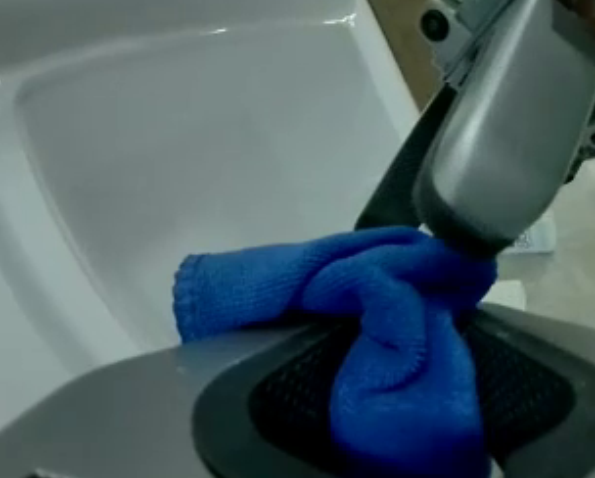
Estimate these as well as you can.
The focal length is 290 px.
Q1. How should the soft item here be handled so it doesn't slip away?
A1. Pinch it firmly through a thick, bunched-up part, since it is soft and can't easily be damaged by squeezing.

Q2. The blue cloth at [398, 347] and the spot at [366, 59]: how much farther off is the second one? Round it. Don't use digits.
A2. fourteen centimetres

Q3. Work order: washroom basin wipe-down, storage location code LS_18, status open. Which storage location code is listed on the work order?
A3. LS_18

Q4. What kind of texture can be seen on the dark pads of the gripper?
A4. The dark pads have a fine, bumpy grid-like texture.

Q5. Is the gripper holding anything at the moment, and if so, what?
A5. Yes, it is holding a bunched-up blue cloth between its fingers.

